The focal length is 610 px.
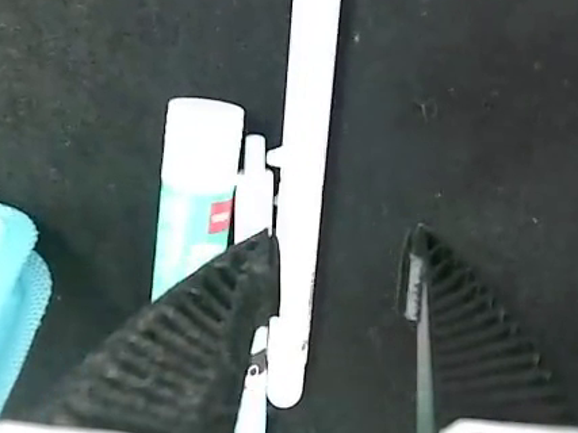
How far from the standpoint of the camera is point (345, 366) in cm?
20.1

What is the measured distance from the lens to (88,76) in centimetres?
17.6

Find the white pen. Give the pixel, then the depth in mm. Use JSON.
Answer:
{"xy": [310, 94], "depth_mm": 166}

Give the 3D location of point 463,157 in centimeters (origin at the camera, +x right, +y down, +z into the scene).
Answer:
(5.0, -1.7, 17.2)

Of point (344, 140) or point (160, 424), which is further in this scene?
point (344, 140)

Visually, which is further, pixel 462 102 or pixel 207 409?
pixel 462 102

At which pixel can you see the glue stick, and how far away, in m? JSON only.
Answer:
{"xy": [195, 188], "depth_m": 0.172}

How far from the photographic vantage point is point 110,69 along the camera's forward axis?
17.4cm

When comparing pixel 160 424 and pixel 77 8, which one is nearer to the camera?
pixel 160 424

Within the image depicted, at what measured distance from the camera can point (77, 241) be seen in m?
0.195

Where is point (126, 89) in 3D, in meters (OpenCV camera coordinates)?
(-0.046, -0.036, 0.176)

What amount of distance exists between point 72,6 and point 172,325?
0.107 metres

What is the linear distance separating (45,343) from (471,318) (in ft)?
0.505

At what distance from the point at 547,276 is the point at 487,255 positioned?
1.9 centimetres

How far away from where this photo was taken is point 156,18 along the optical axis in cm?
16.7

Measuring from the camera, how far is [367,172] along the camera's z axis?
178 mm

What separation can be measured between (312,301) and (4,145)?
102 millimetres

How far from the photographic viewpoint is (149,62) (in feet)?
0.566

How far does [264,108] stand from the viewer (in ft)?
0.571
